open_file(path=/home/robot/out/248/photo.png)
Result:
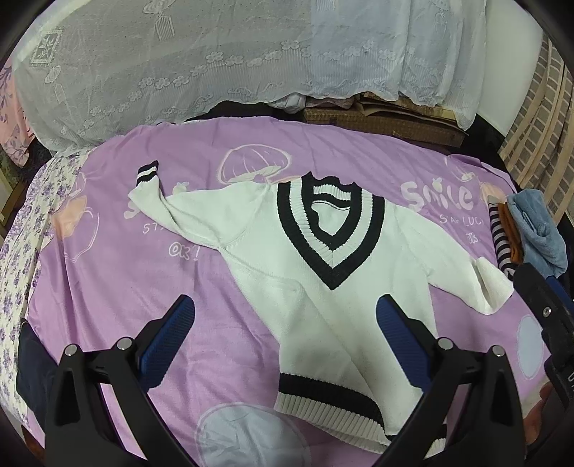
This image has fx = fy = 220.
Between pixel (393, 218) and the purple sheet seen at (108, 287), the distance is 52.2 cm.
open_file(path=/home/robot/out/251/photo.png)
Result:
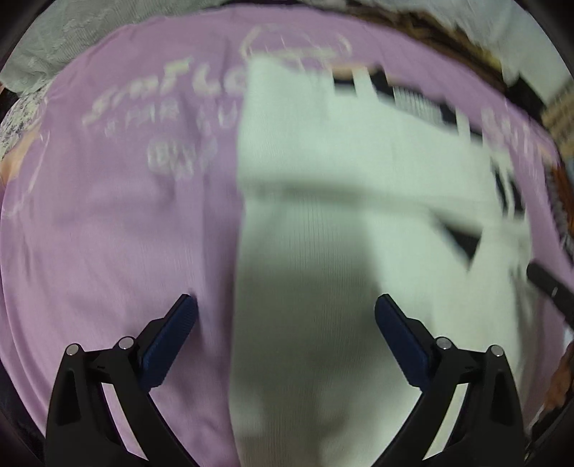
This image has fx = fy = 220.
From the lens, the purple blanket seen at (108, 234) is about 11.3 cm away.
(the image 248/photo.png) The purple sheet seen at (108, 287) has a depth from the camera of 27.0 cm.
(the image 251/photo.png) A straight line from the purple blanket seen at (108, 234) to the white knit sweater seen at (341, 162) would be 17.1 cm long.
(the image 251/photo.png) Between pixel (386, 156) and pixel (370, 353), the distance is 14.4 cm.
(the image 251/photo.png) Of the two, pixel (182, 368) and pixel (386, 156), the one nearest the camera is pixel (182, 368).
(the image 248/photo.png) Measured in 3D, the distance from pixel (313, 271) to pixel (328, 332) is 9.3 cm.
